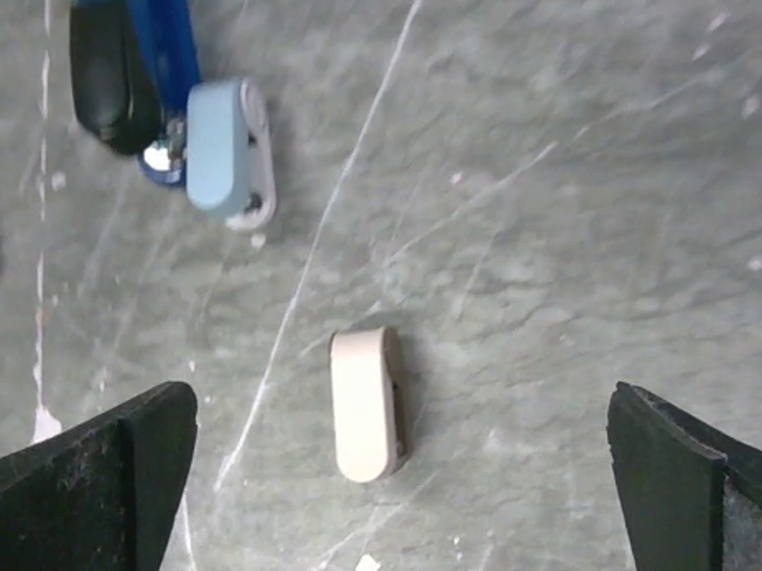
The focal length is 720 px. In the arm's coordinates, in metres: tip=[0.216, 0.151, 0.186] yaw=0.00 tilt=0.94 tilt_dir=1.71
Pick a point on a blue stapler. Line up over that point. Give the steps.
Blue stapler: pixel (180, 122)
Where the gripper would land: (487, 378)
Error right in the picture ≈ -0.142 m
Error up in the picture ≈ 0.118 m
Picture right, in the arm's axes = (cos(yaw), sin(yaw)) = (cos(0.00), sin(0.00)) = (1.000, 0.000)
Picture up, in the arm's axes = (-sin(yaw), cos(yaw)) = (0.000, 1.000)
Move = error right × picture right + error up × picture up = -0.142 × (1.000, 0.000) + 0.118 × (0.000, 1.000) = (-0.142, 0.118) m
Goal = tip + move = (0.216, 0.151) + (-0.142, 0.118) = (0.074, 0.269) m
Distance to move = √((-0.142)² + 0.118²) = 0.185 m
Lined up before moving (within 0.02 m)? 0.185 ≥ 0.02, so no
